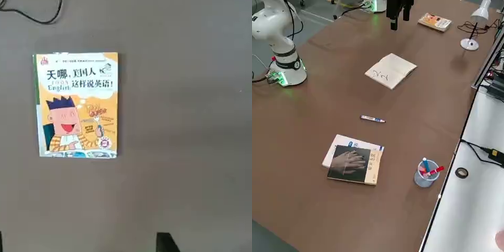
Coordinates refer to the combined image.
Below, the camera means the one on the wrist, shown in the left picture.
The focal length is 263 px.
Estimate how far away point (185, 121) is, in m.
0.61
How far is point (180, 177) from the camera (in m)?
0.65
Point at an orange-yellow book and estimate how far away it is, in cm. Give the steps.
Location: (76, 105)
Opposite edges: (76, 53), (76, 156)
Size in the image = 156 - 53 = 103 px
Real size ≈ 23.1 cm
Distance from the camera = focal length × real size / size in the image = 263 × 23.1 / 103 = 59.0 cm
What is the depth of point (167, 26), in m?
0.55
